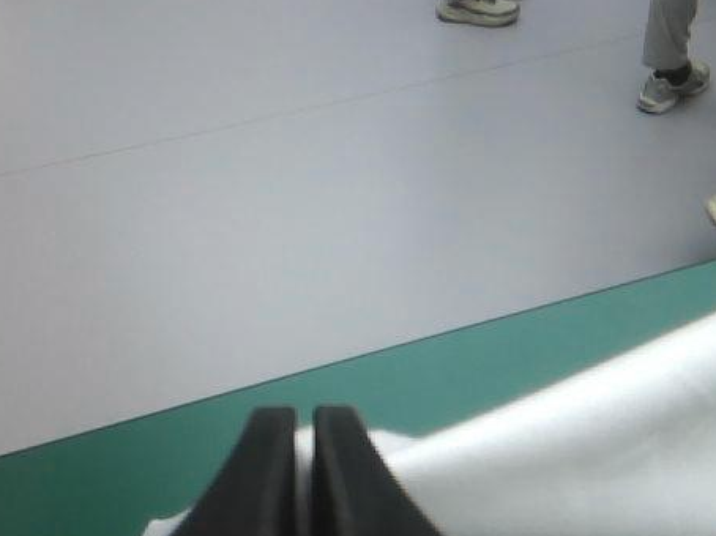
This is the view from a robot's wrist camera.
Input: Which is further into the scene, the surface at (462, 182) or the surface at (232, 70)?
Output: surface at (232, 70)
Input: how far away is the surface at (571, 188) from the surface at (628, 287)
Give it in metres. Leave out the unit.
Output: 1.29
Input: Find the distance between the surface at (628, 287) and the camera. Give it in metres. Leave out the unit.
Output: 0.74
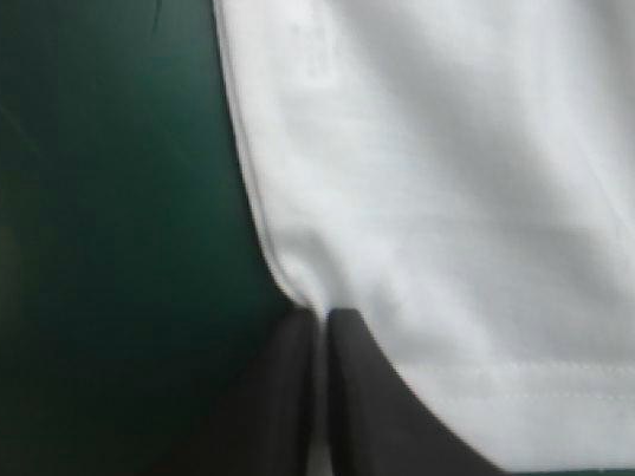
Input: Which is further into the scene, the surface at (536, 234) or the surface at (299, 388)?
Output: surface at (536, 234)
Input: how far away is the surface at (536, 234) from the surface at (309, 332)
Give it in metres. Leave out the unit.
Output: 0.05
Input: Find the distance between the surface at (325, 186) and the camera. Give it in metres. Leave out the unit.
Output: 0.11
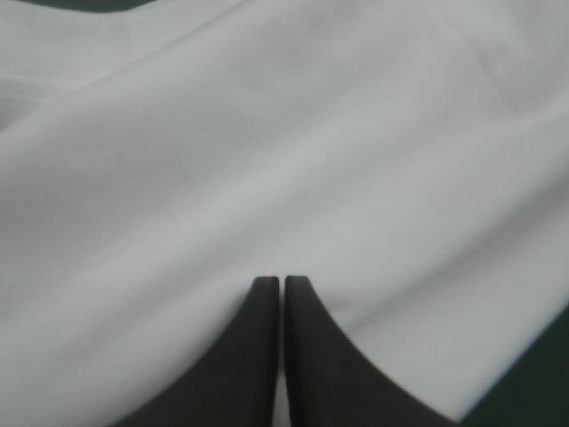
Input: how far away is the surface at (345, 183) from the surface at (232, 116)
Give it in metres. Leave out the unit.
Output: 0.04
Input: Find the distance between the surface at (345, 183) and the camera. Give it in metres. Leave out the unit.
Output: 0.15
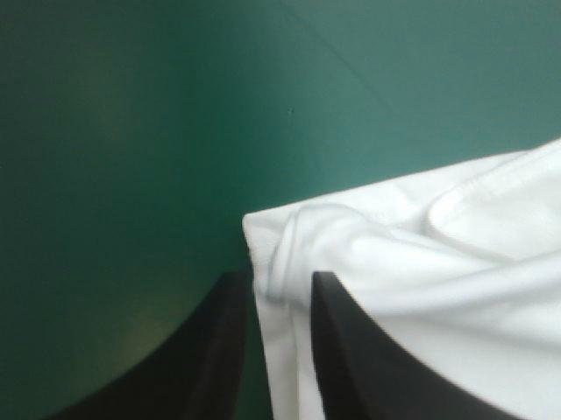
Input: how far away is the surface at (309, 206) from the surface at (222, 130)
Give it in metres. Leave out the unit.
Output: 0.06
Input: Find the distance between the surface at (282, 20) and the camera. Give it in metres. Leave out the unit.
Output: 0.22
